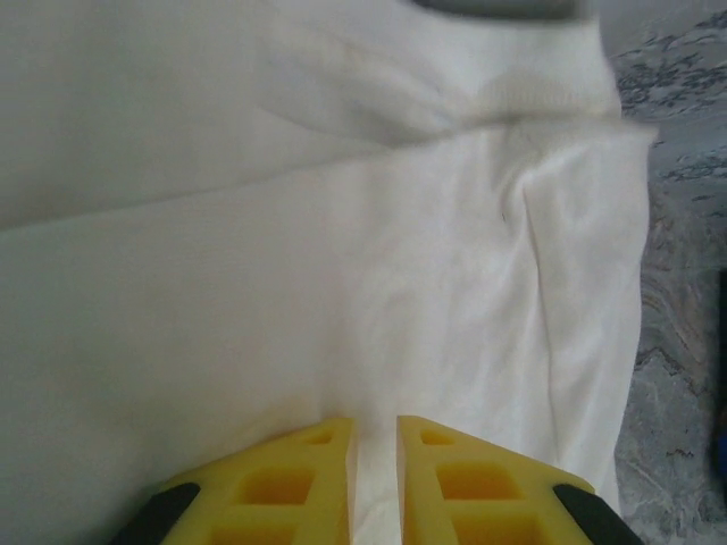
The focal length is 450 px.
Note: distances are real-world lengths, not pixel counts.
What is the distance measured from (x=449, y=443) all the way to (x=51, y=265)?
70mm

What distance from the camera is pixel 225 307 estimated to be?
0.280 feet

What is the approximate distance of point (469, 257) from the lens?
0.129 m

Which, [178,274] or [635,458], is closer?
[178,274]

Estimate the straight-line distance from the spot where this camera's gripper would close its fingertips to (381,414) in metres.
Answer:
0.018

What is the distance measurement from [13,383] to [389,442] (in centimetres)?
7.9

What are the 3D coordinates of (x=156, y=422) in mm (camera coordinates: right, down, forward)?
(-37, 26, 76)

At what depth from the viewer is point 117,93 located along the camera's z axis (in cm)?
7.4

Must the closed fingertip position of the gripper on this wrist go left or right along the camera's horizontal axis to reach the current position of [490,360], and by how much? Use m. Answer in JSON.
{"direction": "right", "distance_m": 0.035}

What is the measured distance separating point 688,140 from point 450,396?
197 millimetres

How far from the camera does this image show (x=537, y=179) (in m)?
0.149

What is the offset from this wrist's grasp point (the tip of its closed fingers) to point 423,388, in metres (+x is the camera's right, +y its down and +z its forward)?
(0.013, -0.004, 0.028)

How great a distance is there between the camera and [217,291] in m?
0.085

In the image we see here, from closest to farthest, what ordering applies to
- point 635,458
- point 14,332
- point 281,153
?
point 14,332 < point 281,153 < point 635,458

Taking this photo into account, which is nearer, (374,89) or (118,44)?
(118,44)

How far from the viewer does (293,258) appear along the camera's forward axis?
0.096m

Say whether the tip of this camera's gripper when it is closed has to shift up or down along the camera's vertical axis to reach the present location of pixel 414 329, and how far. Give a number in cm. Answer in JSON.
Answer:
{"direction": "up", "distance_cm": 2.0}

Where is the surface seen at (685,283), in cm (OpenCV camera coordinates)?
(21.8, 0.7, 30.3)

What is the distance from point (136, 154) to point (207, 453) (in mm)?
55

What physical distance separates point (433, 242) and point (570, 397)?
3.29 inches

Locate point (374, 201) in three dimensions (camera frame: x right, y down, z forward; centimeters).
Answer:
(0.1, -1.8, 11.2)

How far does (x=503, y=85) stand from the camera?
13.9cm

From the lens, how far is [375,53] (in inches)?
4.47

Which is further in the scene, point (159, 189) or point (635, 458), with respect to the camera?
point (635, 458)

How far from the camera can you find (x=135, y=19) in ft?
0.251

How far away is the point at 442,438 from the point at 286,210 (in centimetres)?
5.5

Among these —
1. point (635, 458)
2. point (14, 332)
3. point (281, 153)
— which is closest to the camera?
point (14, 332)
